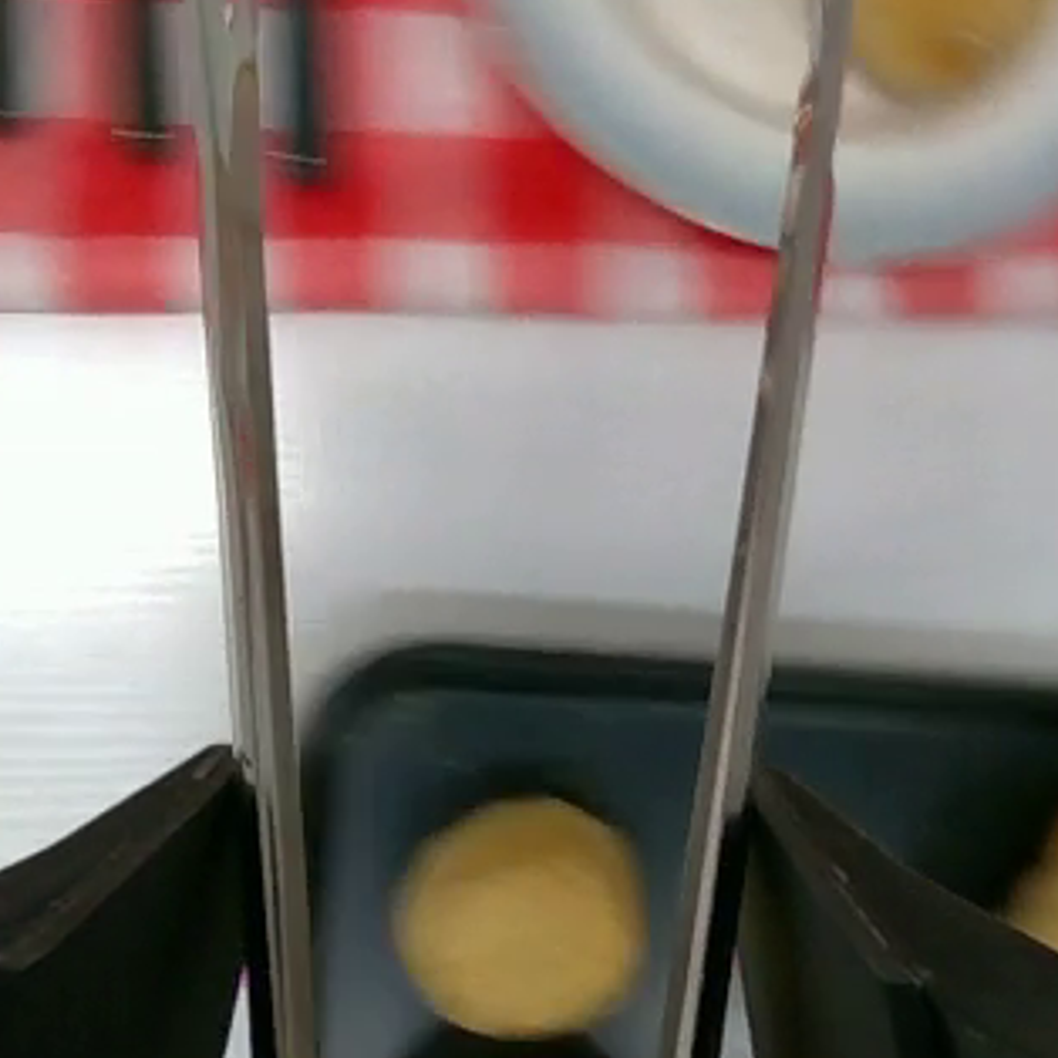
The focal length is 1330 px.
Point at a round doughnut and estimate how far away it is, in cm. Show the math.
Position in the image: (517, 908)
Edge pixels: (395, 918), (645, 918)
Size in the image = 645 - 395 = 250 px
Real size ≈ 6.7 cm
Distance from the camera = focal length · real size / size in the image = 1330 · 6.7 / 250 = 35.6 cm
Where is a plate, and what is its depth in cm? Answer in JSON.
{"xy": [651, 15], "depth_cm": 34.9}
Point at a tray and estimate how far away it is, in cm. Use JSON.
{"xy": [958, 773], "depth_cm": 40.3}
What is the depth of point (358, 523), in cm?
36.6
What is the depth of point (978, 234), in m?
0.339
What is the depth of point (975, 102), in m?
0.347
